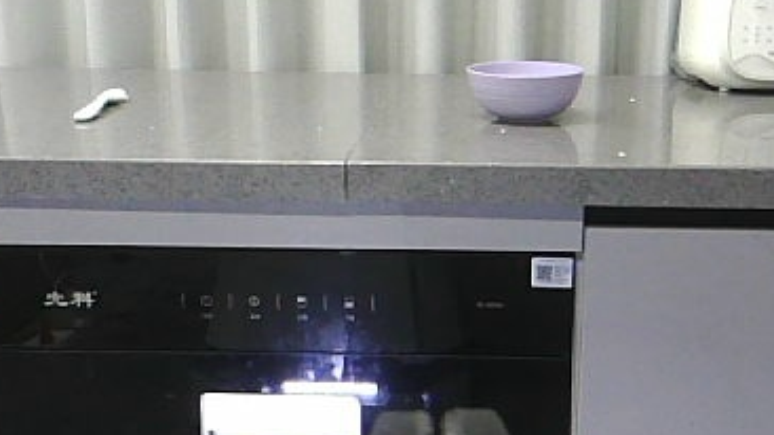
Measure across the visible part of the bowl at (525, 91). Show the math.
True size ≈ 11.4 cm
Edge pixels: (473, 91), (576, 91)
Apparent size = 576 - 473 = 103 px
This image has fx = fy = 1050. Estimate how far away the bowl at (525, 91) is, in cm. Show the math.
Depth = focal length * true size / apparent size = 1050 * 11.4 / 103 = 116.2 cm
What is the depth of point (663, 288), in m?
1.02
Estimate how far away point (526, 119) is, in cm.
117.8
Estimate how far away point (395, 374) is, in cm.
106.2
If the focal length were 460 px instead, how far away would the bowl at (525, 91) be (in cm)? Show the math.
Depth = focal length * true size / apparent size = 460 * 11.4 / 103 = 50.9 cm
